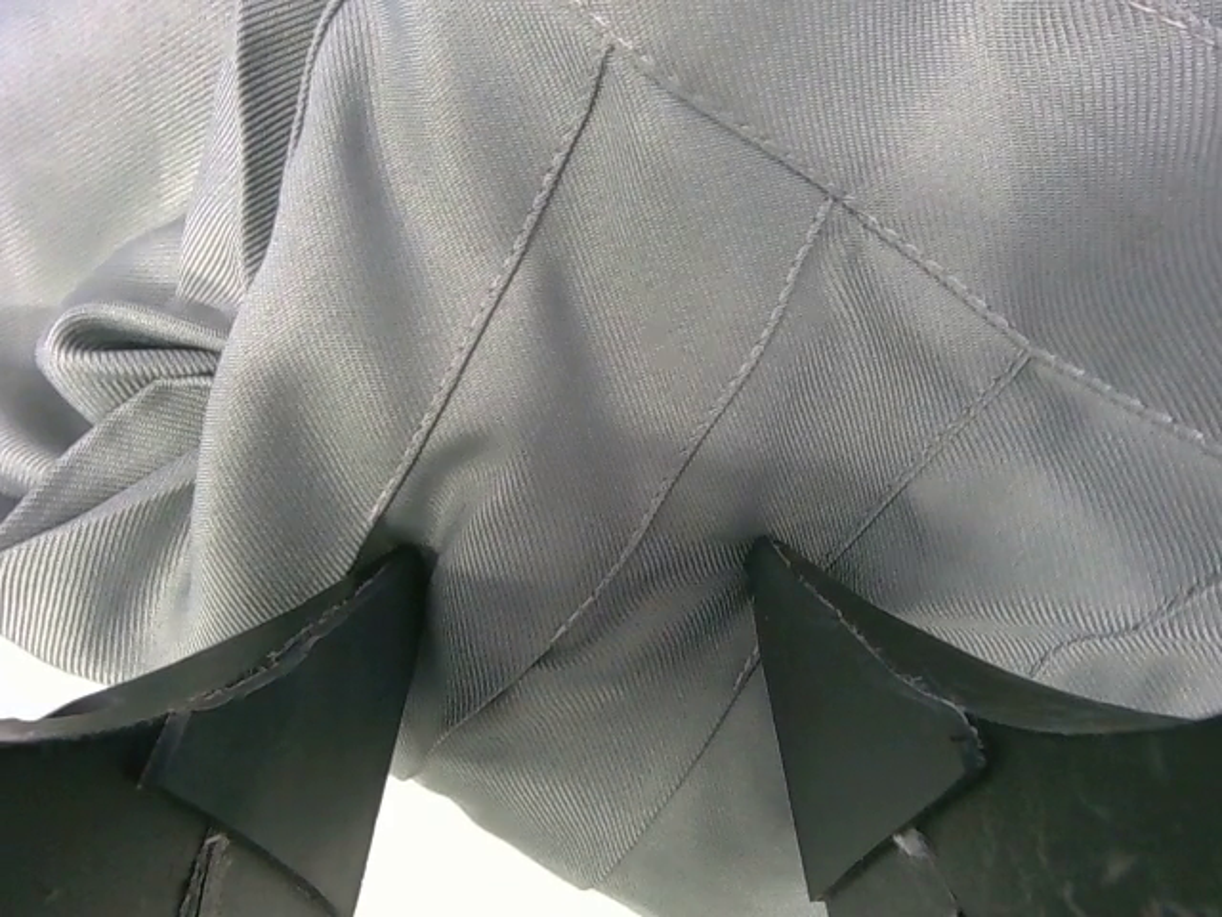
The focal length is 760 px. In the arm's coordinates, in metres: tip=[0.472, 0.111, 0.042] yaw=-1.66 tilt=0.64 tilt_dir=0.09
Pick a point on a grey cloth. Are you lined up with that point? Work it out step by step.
Grey cloth: pixel (575, 297)
Spot straight below the gripper: (588, 561)
Error right in the picture ~ -0.002 m
Error up in the picture ~ 0.051 m
Picture right, in the arm's axes = (cos(yaw), sin(yaw)) = (cos(-1.66), sin(-1.66)) = (-0.089, -0.996)
Picture up, in the arm's axes = (-sin(yaw), cos(yaw)) = (0.996, -0.089)
Move = error right * picture right + error up * picture up = -0.002 * (-0.089, -0.996) + 0.051 * (0.996, -0.089) = (0.051, -0.003) m
New position = tip + move = (0.472, 0.111) + (0.051, -0.003) = (0.523, 0.108) m
Length of the move = sqrt(0.051**2 + (-0.003)**2) = 0.051 m
Lined up (within 0.02 m)? 0.051 >= 0.02, so no
